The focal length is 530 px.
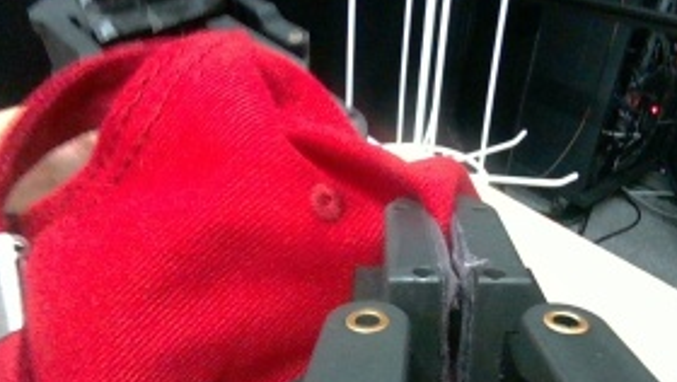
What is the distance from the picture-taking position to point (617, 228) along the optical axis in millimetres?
1814

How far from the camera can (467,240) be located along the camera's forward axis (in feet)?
0.29

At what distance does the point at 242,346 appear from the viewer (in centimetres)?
9.9

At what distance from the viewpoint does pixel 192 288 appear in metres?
0.12

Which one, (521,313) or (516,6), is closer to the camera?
(521,313)

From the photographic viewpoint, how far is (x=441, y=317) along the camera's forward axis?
0.257 ft

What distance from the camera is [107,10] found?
0.655 feet

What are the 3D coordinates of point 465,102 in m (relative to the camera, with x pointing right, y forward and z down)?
(0.450, 1.837, -0.311)

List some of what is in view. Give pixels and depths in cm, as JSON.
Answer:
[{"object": "top button", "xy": [325, 201], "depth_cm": 11.3}]

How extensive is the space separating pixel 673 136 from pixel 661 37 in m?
0.40

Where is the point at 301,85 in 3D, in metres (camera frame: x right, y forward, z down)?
(-0.010, 0.151, -0.029)

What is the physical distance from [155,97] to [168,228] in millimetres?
34

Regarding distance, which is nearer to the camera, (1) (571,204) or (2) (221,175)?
(2) (221,175)

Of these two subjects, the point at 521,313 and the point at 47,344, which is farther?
the point at 47,344

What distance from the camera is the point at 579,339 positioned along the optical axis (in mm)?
65

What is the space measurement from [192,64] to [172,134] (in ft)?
0.06

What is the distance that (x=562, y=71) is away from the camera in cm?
160.4
